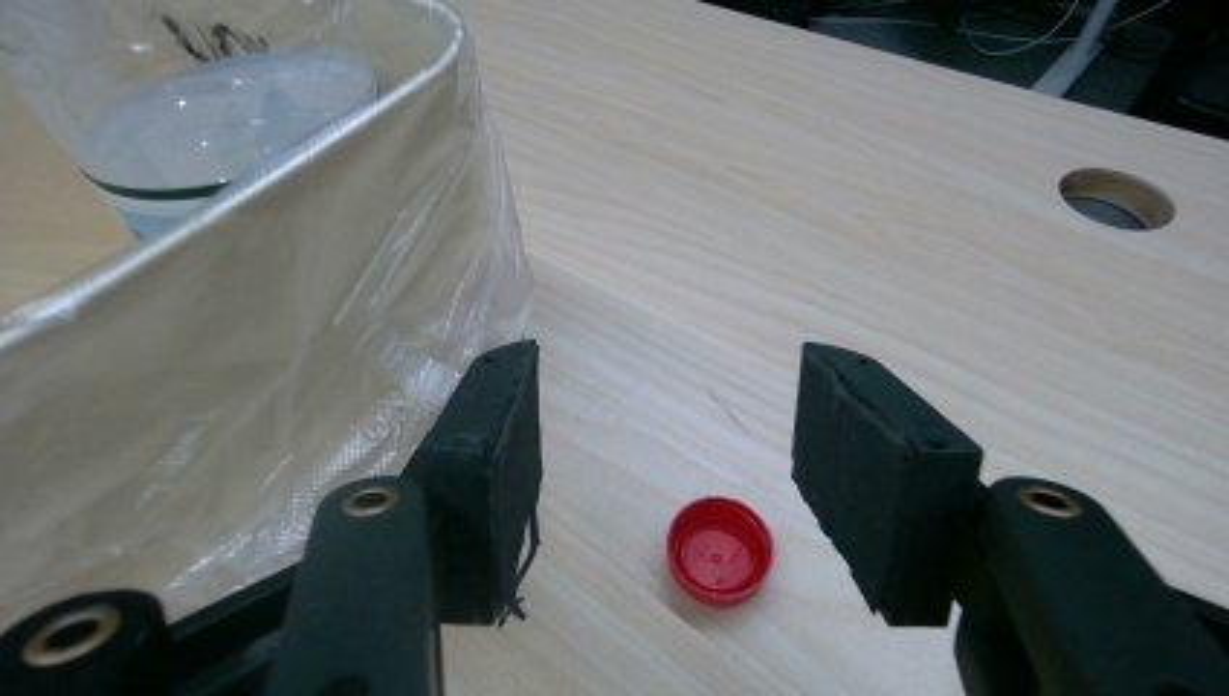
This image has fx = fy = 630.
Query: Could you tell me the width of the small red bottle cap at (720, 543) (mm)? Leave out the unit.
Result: 32
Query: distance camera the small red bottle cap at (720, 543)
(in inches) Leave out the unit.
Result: 8.1
